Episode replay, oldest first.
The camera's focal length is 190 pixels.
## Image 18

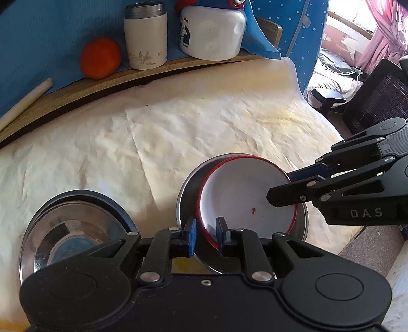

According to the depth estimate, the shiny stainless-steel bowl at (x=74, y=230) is 6.7 inches from the camera.
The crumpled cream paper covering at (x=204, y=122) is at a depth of 11.3 inches.
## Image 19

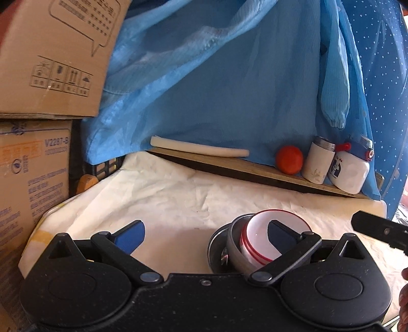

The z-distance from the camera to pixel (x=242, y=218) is 9.5 inches.
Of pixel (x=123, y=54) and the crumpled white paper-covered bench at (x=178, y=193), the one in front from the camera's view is pixel (x=123, y=54).
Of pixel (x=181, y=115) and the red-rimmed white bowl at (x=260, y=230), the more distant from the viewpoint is pixel (x=181, y=115).
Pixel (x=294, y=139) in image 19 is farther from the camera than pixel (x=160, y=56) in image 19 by 8.5 inches.
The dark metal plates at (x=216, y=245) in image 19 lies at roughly 8.8 inches from the camera.
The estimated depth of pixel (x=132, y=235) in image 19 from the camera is 4.5 inches.
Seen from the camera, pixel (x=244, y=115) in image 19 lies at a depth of 17.2 inches.
